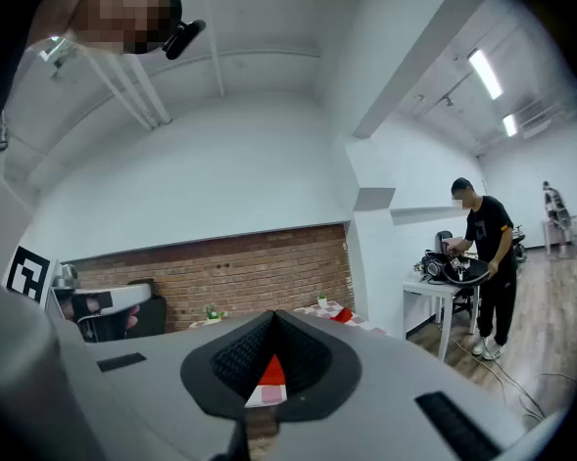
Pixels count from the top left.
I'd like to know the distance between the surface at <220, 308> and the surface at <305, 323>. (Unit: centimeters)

around 124.9 centimeters

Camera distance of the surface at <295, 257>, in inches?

around 48.3 inches

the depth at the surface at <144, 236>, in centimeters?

around 90.1 centimeters

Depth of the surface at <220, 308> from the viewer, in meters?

around 1.038 meters

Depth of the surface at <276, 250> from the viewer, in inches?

around 47.7 inches

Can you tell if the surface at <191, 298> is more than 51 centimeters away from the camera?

yep

